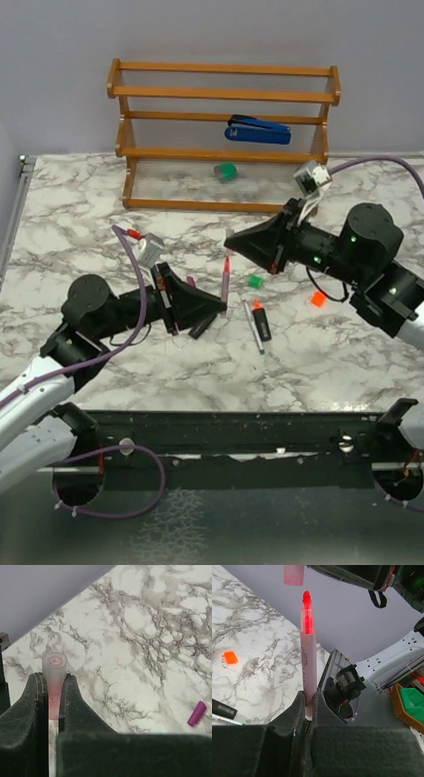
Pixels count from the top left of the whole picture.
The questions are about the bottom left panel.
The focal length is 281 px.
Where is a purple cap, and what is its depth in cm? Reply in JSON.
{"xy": [197, 713], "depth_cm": 43.6}
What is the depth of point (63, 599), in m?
0.814
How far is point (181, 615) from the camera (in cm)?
57.2
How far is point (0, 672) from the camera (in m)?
0.233
